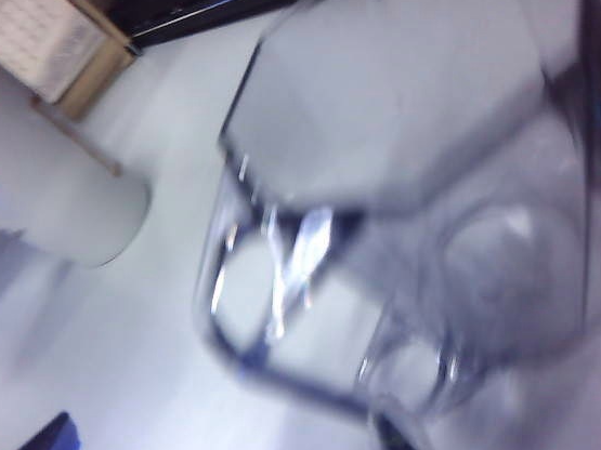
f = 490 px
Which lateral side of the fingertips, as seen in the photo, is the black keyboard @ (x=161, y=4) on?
left
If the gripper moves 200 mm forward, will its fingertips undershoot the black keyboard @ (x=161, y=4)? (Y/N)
Y
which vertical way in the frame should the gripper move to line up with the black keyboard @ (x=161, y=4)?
up
